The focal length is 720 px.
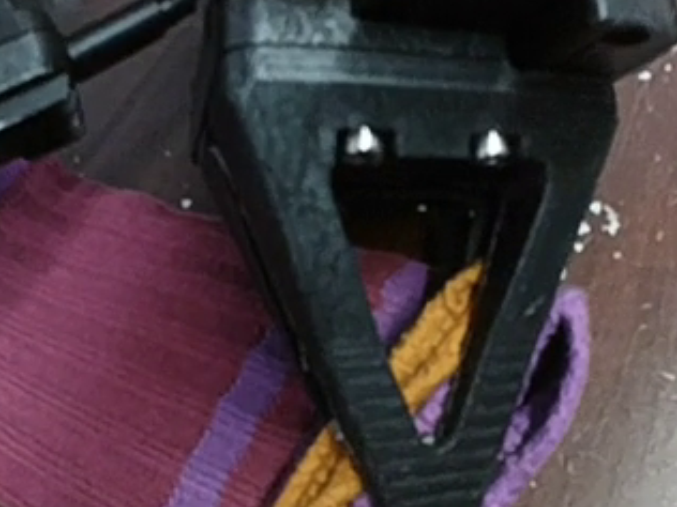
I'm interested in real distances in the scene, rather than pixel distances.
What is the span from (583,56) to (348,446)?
0.233ft

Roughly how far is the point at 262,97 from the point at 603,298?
98 mm

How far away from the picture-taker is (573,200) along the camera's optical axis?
0.113 m

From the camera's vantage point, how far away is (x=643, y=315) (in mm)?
154

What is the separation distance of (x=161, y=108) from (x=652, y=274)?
5.73 inches

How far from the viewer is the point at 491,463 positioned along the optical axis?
113 mm

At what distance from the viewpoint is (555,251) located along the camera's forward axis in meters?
0.113

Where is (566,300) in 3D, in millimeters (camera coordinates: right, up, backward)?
(39, -8, -118)

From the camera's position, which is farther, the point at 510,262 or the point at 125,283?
the point at 125,283

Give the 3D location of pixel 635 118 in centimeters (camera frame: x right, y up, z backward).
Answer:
(8.5, 3.8, -19.2)

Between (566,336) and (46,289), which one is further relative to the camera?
(46,289)

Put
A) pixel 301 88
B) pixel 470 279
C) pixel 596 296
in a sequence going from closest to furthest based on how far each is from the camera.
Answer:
pixel 301 88 < pixel 470 279 < pixel 596 296

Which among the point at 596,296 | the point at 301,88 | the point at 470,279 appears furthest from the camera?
the point at 596,296

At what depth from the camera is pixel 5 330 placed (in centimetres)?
15.6

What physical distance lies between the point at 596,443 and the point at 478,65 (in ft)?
0.264

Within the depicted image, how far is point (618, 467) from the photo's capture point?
0.133m

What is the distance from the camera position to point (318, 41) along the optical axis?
100 millimetres

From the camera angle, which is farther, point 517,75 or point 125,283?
point 125,283

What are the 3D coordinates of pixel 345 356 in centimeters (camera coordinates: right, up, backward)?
(0.1, -1.5, -10.5)

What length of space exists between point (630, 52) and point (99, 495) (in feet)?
0.413

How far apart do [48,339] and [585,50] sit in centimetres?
12.7

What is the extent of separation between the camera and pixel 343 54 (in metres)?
0.101

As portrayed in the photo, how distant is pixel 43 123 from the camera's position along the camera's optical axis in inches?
4.16
